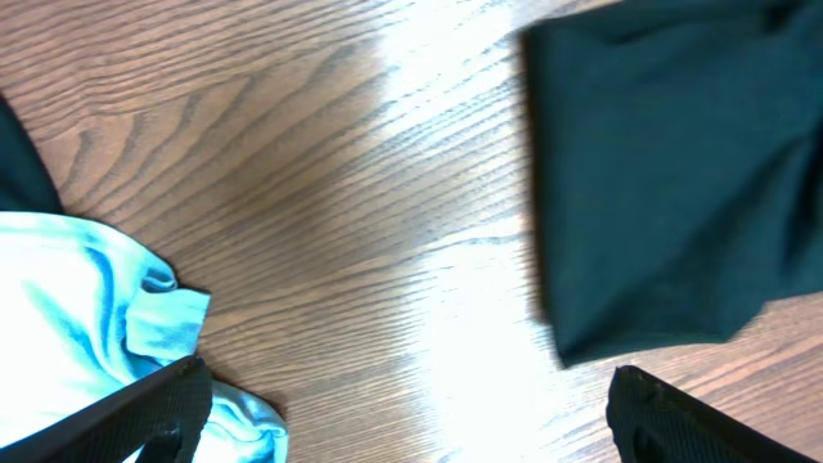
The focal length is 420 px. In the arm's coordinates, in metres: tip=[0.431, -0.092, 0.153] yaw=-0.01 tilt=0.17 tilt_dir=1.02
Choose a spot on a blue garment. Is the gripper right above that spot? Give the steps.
Blue garment: pixel (100, 320)
Where the gripper would land: (387, 207)
Offset right in the image ≈ -0.161 m
Offset up in the image ≈ -0.058 m
Image right, in the arm's axes = (cos(yaw), sin(yaw)) = (cos(-0.01), sin(-0.01)) = (1.000, -0.010)
Image up, in the arm's axes = (-sin(yaw), cos(yaw)) = (0.010, 1.000)
Move = offset right · image right + offset up · image up = -0.161 · (1.000, -0.010) + (-0.058) · (0.010, 1.000) = (-0.162, -0.056) m
Goal = tip + move = (0.431, -0.092) + (-0.162, -0.056) = (0.269, -0.148) m
Distance to move = √((-0.162)² + (-0.056)²) = 0.171 m
Lined up (within 0.02 m)? 0.171 ≥ 0.02, so no
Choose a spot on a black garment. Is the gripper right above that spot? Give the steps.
Black garment: pixel (675, 84)
Where the gripper would land: (387, 207)
Offset right in the image ≈ 0.163 m
Offset up in the image ≈ 0.072 m
Image right, in the arm's axes = (cos(yaw), sin(yaw)) = (cos(-0.01), sin(-0.01)) = (1.000, -0.010)
Image up, in the arm's axes = (-sin(yaw), cos(yaw)) = (0.010, 1.000)
Move = offset right · image right + offset up · image up = 0.163 · (1.000, -0.010) + 0.072 · (0.010, 1.000) = (0.164, 0.070) m
Goal = tip + move = (0.431, -0.092) + (0.164, 0.070) = (0.595, -0.022) m
Distance to move = √(0.164² + 0.070²) = 0.178 m
Lined up (within 0.02 m)? 0.178 ≥ 0.02, so no
